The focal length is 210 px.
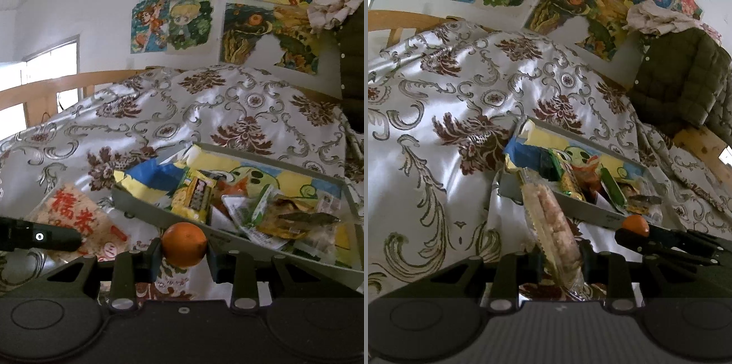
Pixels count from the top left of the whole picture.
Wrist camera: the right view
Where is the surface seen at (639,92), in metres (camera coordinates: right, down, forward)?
(0.423, -0.440, 0.869)

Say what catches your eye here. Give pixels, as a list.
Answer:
- clear rice-cracker packet (552, 222)

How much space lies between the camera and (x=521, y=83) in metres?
0.524

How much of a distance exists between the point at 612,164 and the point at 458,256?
427 mm

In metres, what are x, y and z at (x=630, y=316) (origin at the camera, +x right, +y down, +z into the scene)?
(0.024, 0.040, 0.049)

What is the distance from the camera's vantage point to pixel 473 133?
0.982 feet

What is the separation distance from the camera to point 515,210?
26.0cm

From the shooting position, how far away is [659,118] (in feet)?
2.618

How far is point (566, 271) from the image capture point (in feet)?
0.394

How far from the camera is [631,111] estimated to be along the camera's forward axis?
83.9cm

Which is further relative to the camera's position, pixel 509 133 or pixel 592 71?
pixel 592 71

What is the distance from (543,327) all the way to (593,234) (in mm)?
258

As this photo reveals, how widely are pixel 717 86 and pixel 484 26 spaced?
3.604 ft

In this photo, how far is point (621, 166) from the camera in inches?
20.17

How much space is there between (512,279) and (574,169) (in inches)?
12.54

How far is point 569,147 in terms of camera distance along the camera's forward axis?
475mm

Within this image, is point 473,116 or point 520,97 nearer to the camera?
point 473,116

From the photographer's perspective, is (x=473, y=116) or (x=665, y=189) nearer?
(x=473, y=116)
